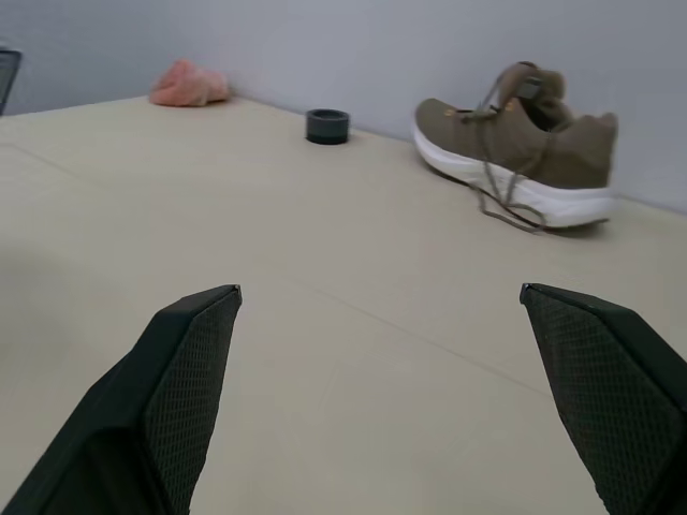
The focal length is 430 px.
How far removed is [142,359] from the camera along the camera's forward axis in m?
0.064

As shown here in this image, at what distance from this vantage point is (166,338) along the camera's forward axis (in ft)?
0.225

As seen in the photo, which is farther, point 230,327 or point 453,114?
point 453,114

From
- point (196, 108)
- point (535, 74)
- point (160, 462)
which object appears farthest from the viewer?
point (196, 108)

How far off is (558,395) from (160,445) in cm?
7.6

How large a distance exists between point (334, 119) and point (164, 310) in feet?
1.831

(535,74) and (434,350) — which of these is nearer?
(434,350)

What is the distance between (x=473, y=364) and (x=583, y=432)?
0.189 m

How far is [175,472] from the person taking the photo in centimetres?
6.5

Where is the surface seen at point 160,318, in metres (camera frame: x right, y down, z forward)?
(-0.031, 0.011, 0.074)

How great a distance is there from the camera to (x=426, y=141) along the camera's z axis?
55.3 centimetres

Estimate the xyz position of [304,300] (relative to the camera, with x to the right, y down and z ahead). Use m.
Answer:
(-0.024, 0.031, 0.299)

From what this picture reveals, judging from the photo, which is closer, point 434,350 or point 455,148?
point 434,350

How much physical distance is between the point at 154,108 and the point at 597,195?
2.168 ft

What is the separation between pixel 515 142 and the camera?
1.473 feet

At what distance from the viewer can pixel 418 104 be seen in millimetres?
620

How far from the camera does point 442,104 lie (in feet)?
1.816

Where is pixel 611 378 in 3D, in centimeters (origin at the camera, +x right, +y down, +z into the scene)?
(4.5, 2.0, 6.9)

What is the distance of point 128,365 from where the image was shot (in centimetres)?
6.3

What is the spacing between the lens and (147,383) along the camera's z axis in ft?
0.197

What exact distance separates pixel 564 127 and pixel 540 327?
0.405 metres

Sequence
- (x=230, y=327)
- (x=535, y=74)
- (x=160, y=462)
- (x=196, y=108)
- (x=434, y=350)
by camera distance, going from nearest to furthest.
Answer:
1. (x=160, y=462)
2. (x=230, y=327)
3. (x=434, y=350)
4. (x=535, y=74)
5. (x=196, y=108)

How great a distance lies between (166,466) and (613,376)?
0.071 meters
